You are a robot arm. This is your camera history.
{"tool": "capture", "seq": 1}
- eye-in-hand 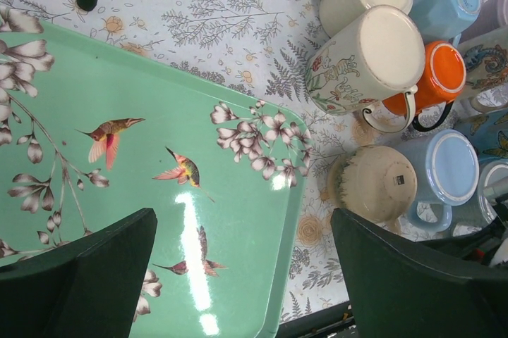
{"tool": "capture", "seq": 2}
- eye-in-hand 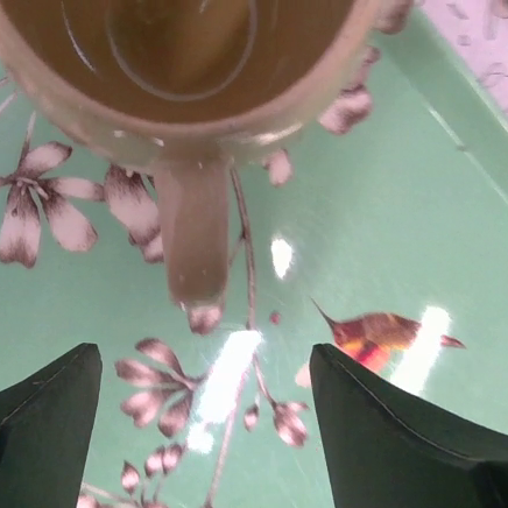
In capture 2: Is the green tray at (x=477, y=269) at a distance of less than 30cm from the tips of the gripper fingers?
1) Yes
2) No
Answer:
1) Yes
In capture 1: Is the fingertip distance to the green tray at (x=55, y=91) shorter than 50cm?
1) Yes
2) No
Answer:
1) Yes
